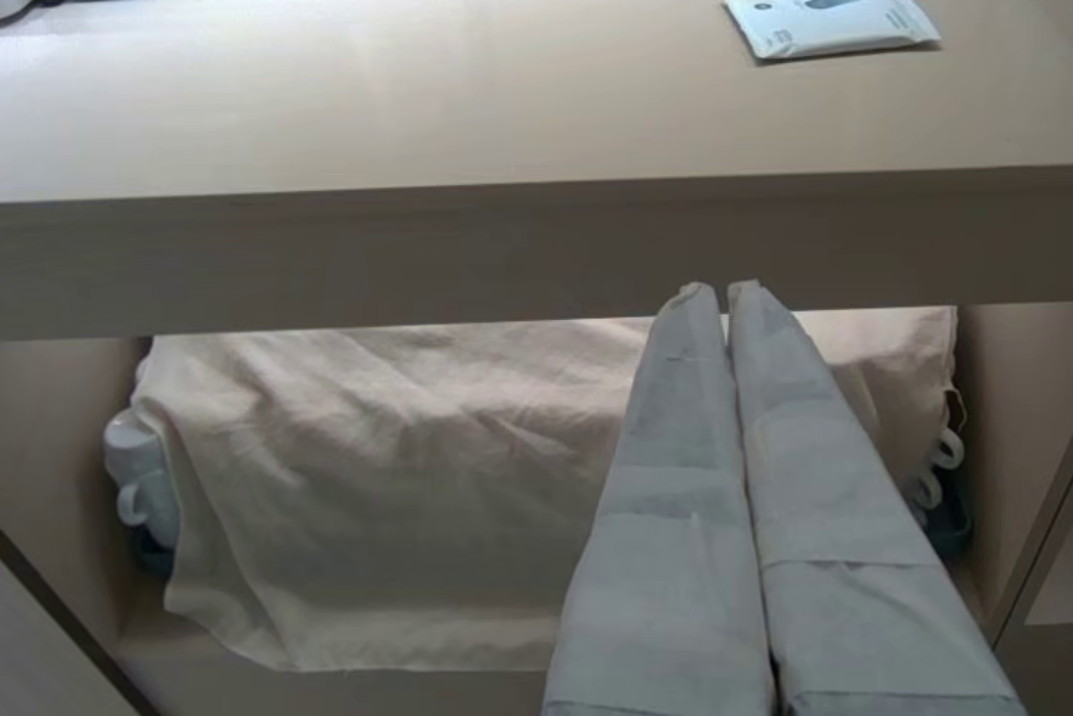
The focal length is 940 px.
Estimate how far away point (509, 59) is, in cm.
60.5
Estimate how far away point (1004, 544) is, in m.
0.814
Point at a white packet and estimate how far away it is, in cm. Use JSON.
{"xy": [849, 17], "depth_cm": 62.2}
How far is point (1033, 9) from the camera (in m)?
0.638
